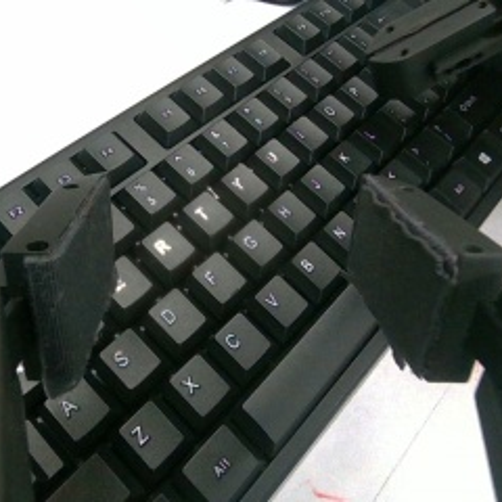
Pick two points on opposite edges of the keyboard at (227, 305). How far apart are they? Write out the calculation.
Physical span ~ 12.9 cm
Opposite edges: (113, 120), (311, 440)
Span in pixels = sqrt((311 - 113)**2 + (440 - 120)**2) = 376 px
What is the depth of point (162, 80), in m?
0.211
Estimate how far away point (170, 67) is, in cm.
21.6
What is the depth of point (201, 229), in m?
0.152
